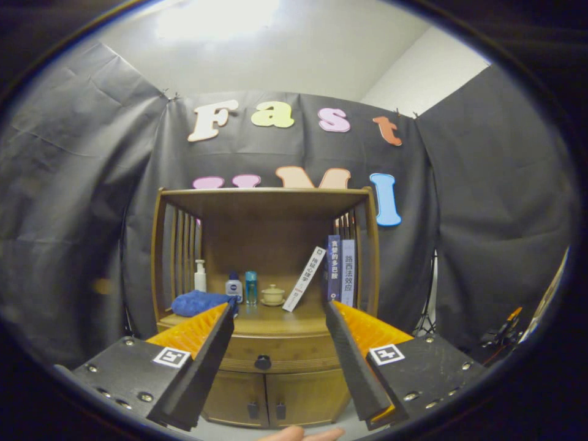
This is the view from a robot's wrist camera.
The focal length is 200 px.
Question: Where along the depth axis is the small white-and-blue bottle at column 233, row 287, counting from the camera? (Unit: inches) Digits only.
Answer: 25.4

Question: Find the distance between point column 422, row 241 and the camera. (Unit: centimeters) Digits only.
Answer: 95.7

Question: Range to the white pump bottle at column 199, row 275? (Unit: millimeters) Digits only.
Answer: 615

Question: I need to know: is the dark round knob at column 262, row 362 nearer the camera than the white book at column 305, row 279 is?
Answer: yes

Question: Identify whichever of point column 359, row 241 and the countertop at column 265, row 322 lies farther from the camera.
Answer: point column 359, row 241

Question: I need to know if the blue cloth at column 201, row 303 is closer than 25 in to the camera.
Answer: yes

